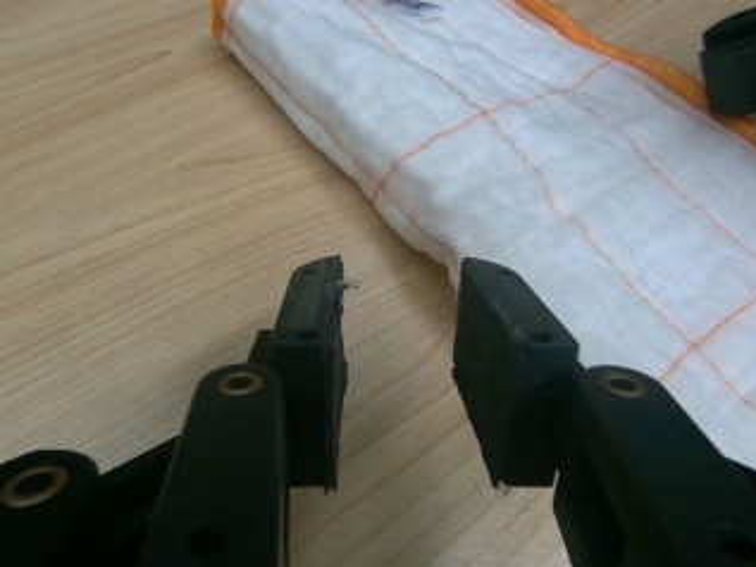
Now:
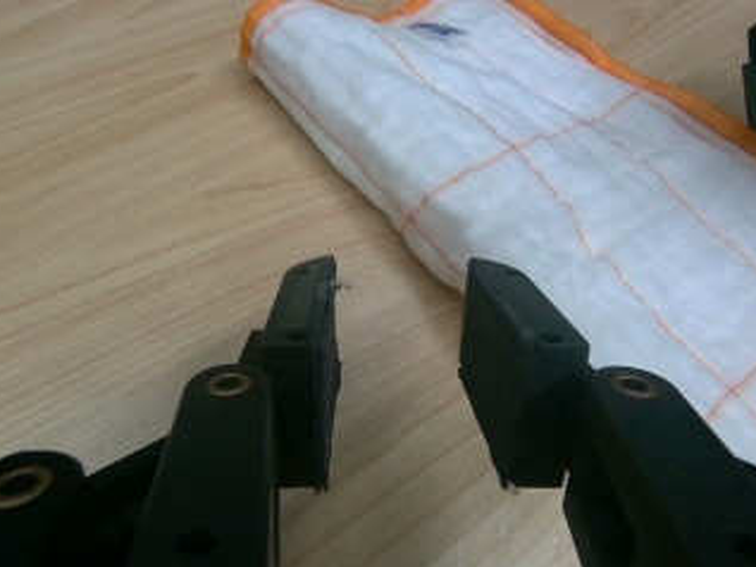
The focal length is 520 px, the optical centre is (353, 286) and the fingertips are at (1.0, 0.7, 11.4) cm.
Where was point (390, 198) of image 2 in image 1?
[361, 167]
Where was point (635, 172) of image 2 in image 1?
[606, 137]
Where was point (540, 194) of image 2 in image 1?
[509, 157]
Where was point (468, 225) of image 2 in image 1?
[436, 189]
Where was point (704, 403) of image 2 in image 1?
[667, 358]
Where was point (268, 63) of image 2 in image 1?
[240, 36]
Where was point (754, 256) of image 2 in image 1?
[721, 218]
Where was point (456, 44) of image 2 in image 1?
[429, 17]
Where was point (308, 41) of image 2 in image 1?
[280, 12]
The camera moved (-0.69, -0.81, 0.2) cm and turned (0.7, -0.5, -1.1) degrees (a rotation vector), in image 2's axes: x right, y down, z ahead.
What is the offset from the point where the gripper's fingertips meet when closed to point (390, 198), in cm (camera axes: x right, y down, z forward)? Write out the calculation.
Match in image 1: (361, 167)
Lens distortion: small
With the camera's turn undone = (361, 167) rotated by (-0.7, 0.5, 1.1) degrees = (368, 174)
Shift in y = 174 - 198 = -24 px
Pixels from centre = 174 - 286 = -112 px
Depth = (focal length * move down - pixels from centre * move ahead) / shift = (520 * (-0.81) - (-112) * 0.2) / (-24) = (-421.2 - (-22.4)) / (-24) = -398.8 / (-24) = 16.6 cm
Right of the camera = (x - centre x) * depth / focal length = (390 - 353) * 16.6 / 520 = 1.2 cm
Down from the camera = (y - centre y) * depth / focal length = (198 - 286) * 16.6 / 520 = -2.8 cm
From the fingertips = (right, down, depth) - fingertips = (1.2, -2.8, 16.6) - (1.0, 0.7, 11.4) = (0.2, -3.5, 5.2) cm
Would the fingertips close on that exact spot? no
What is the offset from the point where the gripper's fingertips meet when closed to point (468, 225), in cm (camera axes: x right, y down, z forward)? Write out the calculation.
Match in image 1: (436, 189)
Lens distortion: small
With the camera's turn undone = (436, 189) rotated by (-0.7, 0.5, 1.1) degrees = (442, 197)
Shift in y = 197 - 225 = -28 px
Pixels from centre = 197 - 286 = -89 px
Depth = (focal length * move down - pixels from centre * move ahead) / shift = (520 * (-0.81) - (-89) * 0.2) / (-28) = (-421.2 - (-17.8)) / (-28) = -403.4 / (-28) = 14.4 cm
Right of the camera = (x - centre x) * depth / focal length = (468 - 353) * 14.4 / 520 = 3.2 cm
Down from the camera = (y - centre y) * depth / focal length = (225 - 286) * 14.4 / 520 = -1.7 cm
From the fingertips = (right, down, depth) - fingertips = (3.2, -1.7, 14.4) - (1.0, 0.7, 11.4) = (2.2, -2.4, 3.0) cm
Would the fingertips close on that exact spot? no
